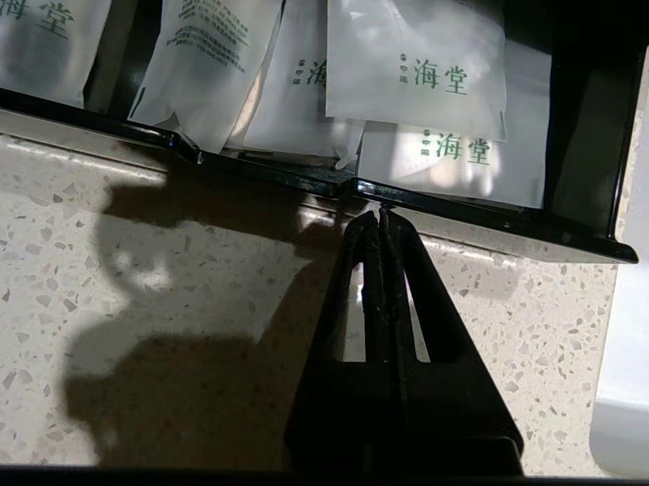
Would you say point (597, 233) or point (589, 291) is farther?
point (589, 291)

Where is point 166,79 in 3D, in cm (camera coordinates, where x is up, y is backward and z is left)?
(4.8, -13.1, 4.6)

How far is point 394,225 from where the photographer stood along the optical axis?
0.124 meters

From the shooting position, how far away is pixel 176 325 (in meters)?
0.158

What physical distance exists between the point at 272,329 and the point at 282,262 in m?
0.025

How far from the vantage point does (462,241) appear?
167mm

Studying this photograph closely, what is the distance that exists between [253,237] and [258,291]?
0.020 meters

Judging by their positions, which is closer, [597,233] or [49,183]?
[597,233]

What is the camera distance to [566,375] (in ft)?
0.571

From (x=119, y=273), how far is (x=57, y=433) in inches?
2.25

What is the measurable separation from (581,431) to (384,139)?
0.142 metres

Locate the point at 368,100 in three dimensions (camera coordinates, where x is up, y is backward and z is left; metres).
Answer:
(0.044, -0.136, -0.013)

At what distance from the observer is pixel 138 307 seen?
157 mm

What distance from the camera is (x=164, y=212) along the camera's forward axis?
160 millimetres

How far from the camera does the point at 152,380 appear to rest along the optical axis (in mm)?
156

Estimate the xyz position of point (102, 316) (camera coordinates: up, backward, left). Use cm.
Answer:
(-2.6, -15.6, 7.7)

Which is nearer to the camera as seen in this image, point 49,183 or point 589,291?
point 49,183

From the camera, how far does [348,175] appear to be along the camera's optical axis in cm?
13.7

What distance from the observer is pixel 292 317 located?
163mm

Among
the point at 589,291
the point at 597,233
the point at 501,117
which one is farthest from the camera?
the point at 589,291

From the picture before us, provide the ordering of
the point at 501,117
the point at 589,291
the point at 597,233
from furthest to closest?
1. the point at 589,291
2. the point at 501,117
3. the point at 597,233

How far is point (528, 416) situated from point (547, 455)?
0.70 inches

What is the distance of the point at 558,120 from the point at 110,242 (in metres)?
0.165
